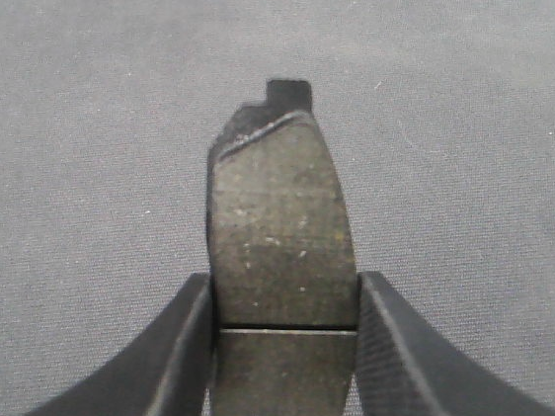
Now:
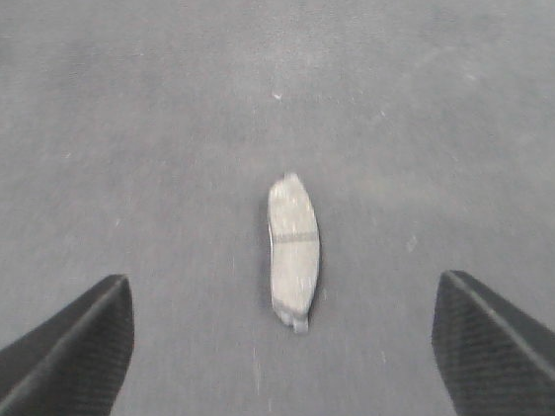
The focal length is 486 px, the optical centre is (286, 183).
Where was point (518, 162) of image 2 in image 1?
[464, 32]
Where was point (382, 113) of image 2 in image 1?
[354, 2]
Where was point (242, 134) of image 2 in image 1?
[237, 17]
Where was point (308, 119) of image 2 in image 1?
[292, 7]
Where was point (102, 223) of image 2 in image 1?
[117, 74]
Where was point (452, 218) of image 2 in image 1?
[410, 68]
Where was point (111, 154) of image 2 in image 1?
[125, 30]
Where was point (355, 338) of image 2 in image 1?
[328, 145]
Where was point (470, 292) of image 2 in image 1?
on the gripper
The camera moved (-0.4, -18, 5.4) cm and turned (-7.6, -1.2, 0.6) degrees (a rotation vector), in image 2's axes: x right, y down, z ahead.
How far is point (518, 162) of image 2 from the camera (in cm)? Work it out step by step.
In image 1: (464, 32)
Lens distortion: small
Corrected for the turn = (464, 32) rotated by (7.6, 1.2, -0.6) degrees = (483, -46)
Shift in y = -46 - 162 = -208 px
Pixels from centre = -46 - 183 = -229 px
Depth = (focal length * move down - pixels from centre * move ahead) / shift = (486 * (-18) - (-229) * 5.4) / (-208) = (-8748 - (-1236.6)) / (-208) = -7511.4 / (-208) = 36.1 cm
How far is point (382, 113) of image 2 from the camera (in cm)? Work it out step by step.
In image 1: (354, 2)
Lens distortion: small
Corrected for the turn = (354, 2) rotated by (7.6, 1.2, -0.6) degrees = (367, -77)
Shift in y = -77 - 113 = -190 px
Pixels from centre = -77 - 183 = -260 px
Depth = (focal length * move down - pixels from centre * move ahead) / shift = (486 * (-18) - (-260) * 5.4) / (-190) = (-8748 - (-1404)) / (-190) = -7344 / (-190) = 38.7 cm
